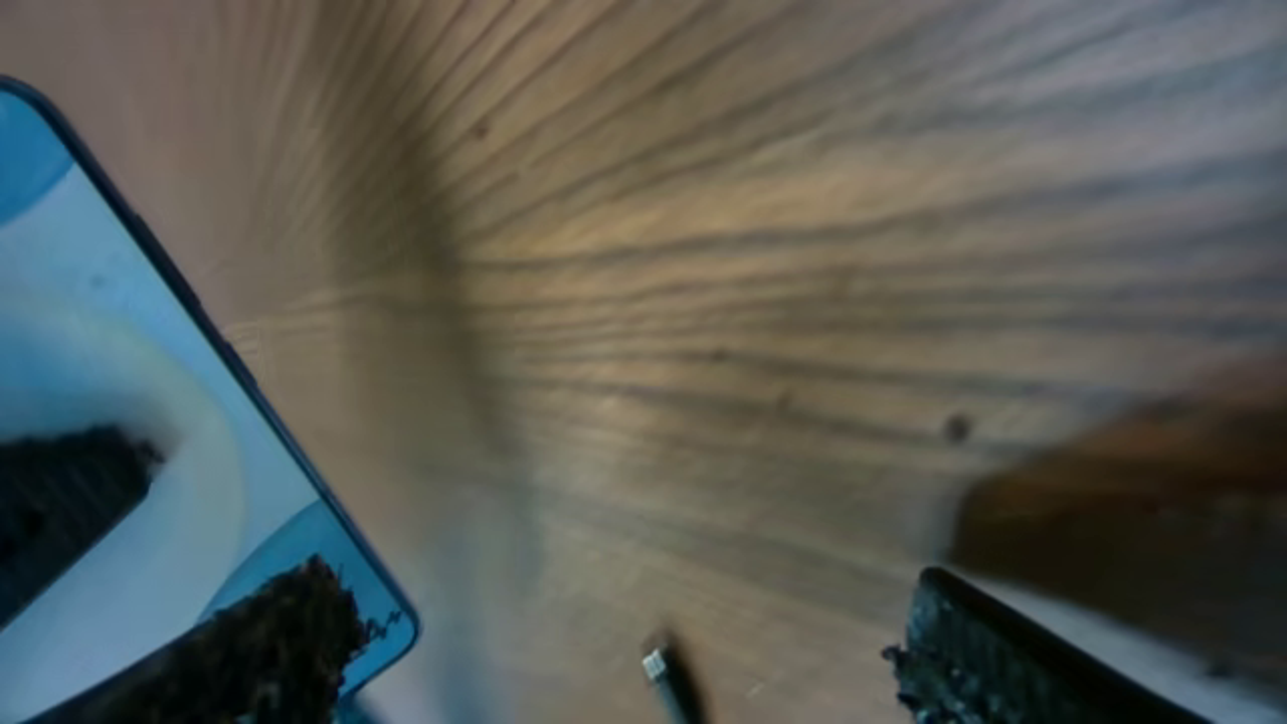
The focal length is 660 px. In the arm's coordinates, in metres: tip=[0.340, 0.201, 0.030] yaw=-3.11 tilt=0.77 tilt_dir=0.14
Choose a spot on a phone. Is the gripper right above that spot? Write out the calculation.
Phone: at (117, 360)
Spot straight below the gripper: (791, 472)
Offset right in the picture ~ -0.100 m
Offset up in the picture ~ 0.017 m
Picture right, in the arm's axes = (cos(yaw), sin(yaw)) = (cos(-3.11), sin(-3.11)) = (-1.000, -0.032)
Picture up, in the arm's axes = (-sin(yaw), cos(yaw)) = (0.032, -1.000)
Move = offset right * picture right + offset up * picture up = -0.100 * (-1.000, -0.032) + 0.017 * (0.032, -1.000) = (0.101, -0.014) m
Target = tip + move = (0.340, 0.201) + (0.101, -0.014) = (0.441, 0.187) m
Length of the move = sqrt(0.101**2 + (-0.014)**2) = 0.102 m
Lined up (within 0.02 m)? 0.102 >= 0.02, so no
